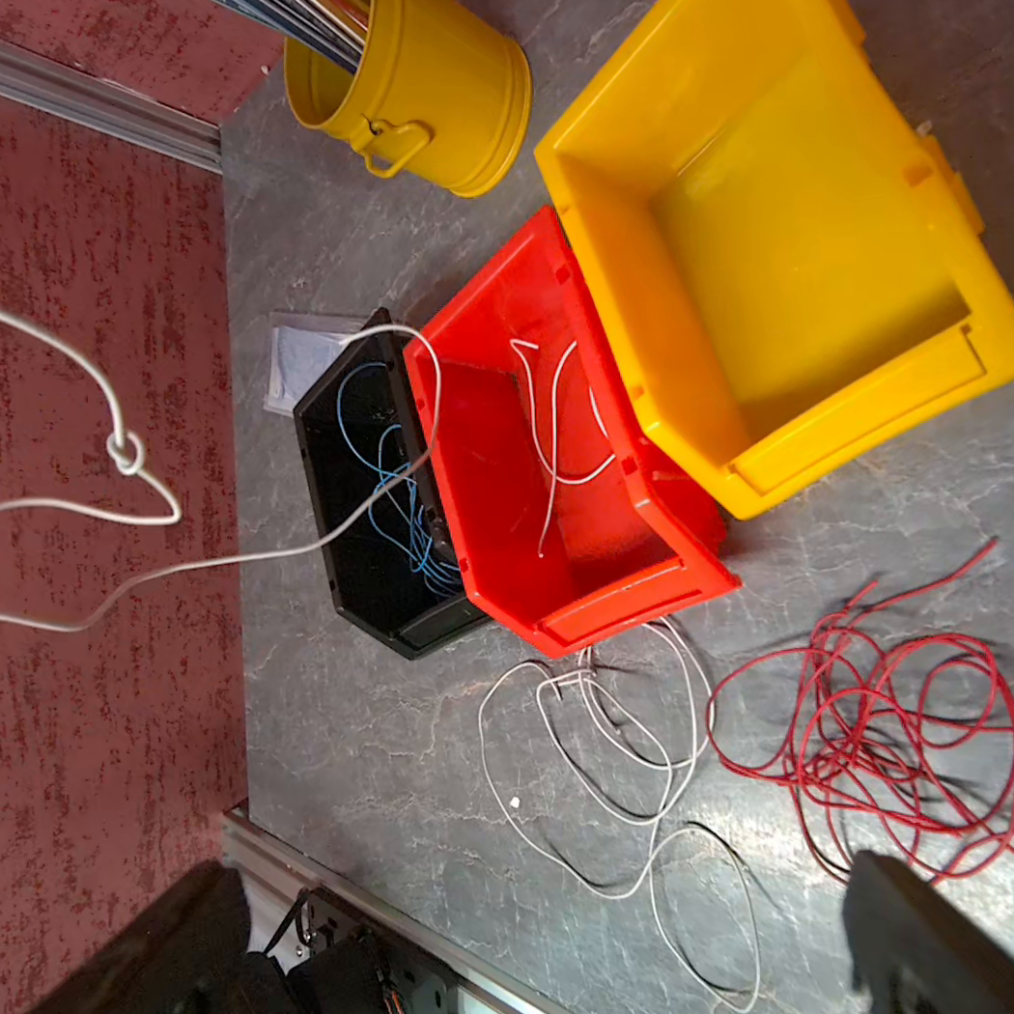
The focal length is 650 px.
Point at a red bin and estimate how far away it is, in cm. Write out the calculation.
Location: (634, 578)
Opposite edges: (453, 299), (634, 626)
Span in the image = sqrt((634 - 453)^2 + (626 - 299)^2) = 374 px
Real span ≈ 18.2 cm
Distance from the camera = focal length * real span / span in the image = 650 * 18.2 / 374 = 31.6 cm
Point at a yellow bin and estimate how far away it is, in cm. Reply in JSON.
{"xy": [808, 313], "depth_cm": 29.4}
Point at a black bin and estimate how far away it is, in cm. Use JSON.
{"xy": [383, 595], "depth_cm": 44.8}
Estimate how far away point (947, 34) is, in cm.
25.8
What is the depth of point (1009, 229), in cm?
24.7
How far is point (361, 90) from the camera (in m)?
0.337
